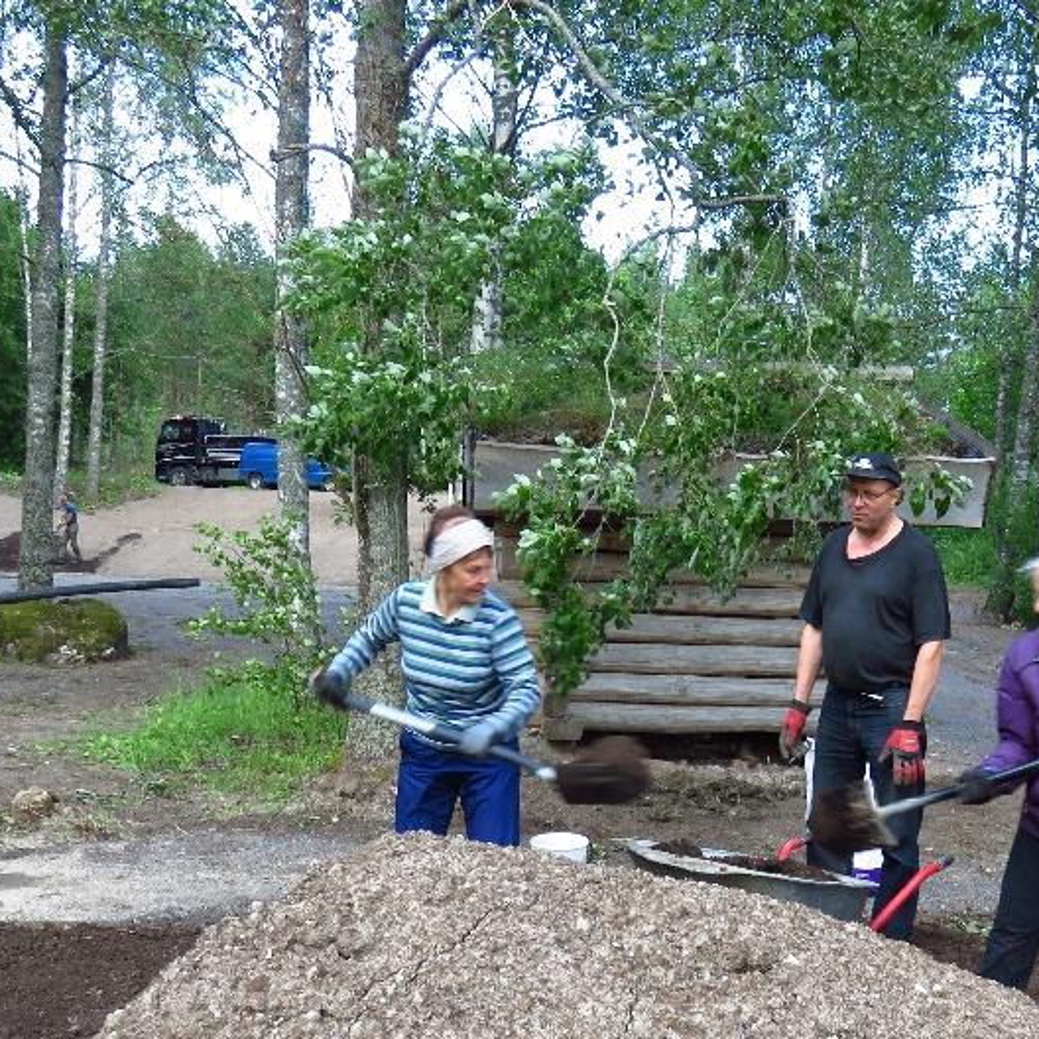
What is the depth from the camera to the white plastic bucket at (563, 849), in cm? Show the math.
Edges: (528, 840), (589, 856)
Real size parallel to the image plane ~ 20.5 cm
Size in the image = sqrt((589 - 528)**2 + (856 - 840)**2) = 63 px
Focal length ~ 1260 px
Depth = focal length * real size / size in the image = 1260 * 20.5 / 63 = 410.0 cm
